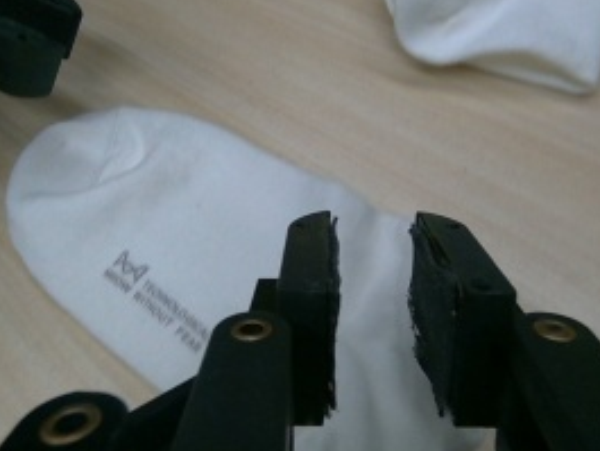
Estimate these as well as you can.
Point to any sock. Return JSON.
Answer: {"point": [193, 248]}
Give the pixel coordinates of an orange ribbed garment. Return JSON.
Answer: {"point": null}
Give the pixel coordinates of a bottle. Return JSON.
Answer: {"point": null}
